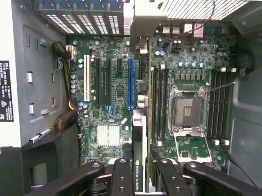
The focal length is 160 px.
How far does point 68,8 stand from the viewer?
0.637 feet

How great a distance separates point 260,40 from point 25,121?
36.0 cm

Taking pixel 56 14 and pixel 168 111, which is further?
pixel 168 111

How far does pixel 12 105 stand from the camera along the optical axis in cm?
17.0

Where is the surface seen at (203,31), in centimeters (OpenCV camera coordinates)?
(12.7, -12.1, 28.0)

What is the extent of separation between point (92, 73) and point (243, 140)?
309mm

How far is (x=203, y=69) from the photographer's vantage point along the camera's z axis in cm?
31.6

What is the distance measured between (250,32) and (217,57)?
0.070m

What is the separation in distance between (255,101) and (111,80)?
25.5 centimetres

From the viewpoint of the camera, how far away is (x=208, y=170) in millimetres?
93

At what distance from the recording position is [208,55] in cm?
31.4

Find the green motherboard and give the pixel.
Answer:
[123,95]

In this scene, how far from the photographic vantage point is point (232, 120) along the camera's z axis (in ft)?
1.061

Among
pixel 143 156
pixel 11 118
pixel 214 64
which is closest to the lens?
pixel 143 156

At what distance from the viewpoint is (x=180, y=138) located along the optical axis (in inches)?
12.95

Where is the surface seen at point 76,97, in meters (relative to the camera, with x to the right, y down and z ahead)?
(-0.105, -0.005, 0.310)

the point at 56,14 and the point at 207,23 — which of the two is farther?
the point at 207,23

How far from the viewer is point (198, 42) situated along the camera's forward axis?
0.309m

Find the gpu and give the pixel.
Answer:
(139,138)
